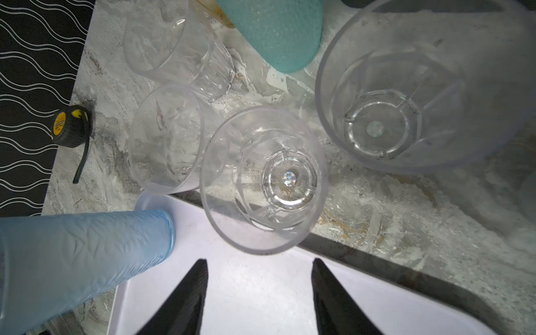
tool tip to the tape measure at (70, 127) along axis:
257 millimeters
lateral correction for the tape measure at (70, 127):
left
